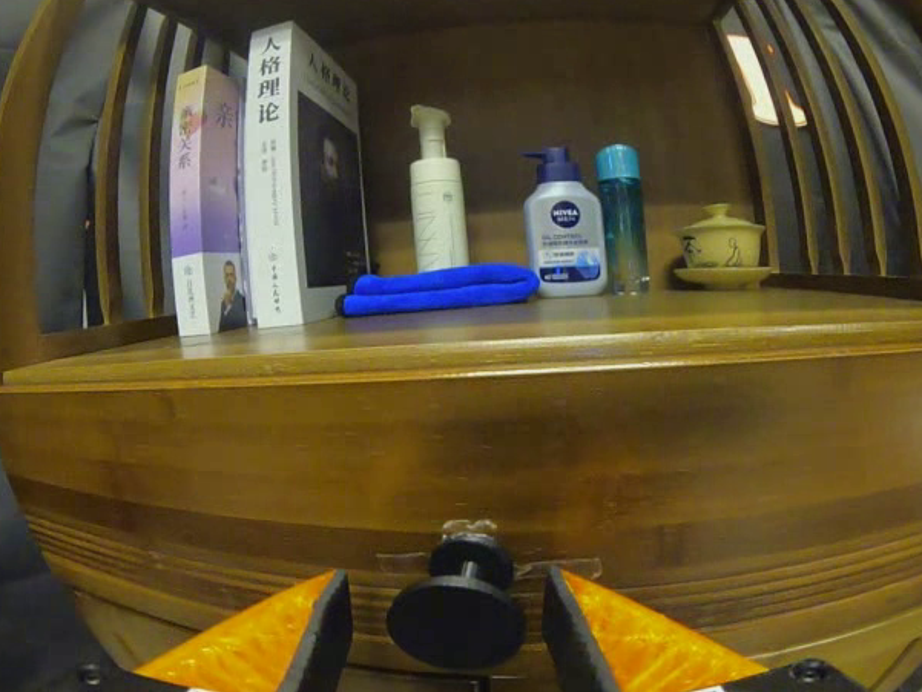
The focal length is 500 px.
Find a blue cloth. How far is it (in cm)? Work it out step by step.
Pixel: (441, 289)
Edge pixels: (344, 297), (537, 281)
Apparent size = sqrt((537 - 344)^2 + (297 - 281)^2) = 194 px
True size: about 13.6 cm
Distance = focal length * true size / apparent size = 500 * 13.6 / 194 = 35.1 cm
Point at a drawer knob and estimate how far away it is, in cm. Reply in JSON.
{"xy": [457, 622], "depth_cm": 12.4}
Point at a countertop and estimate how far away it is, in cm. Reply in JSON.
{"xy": [536, 338], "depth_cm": 16.1}
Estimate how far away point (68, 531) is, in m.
0.211
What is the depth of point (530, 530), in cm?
16.4
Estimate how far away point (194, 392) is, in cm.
17.5
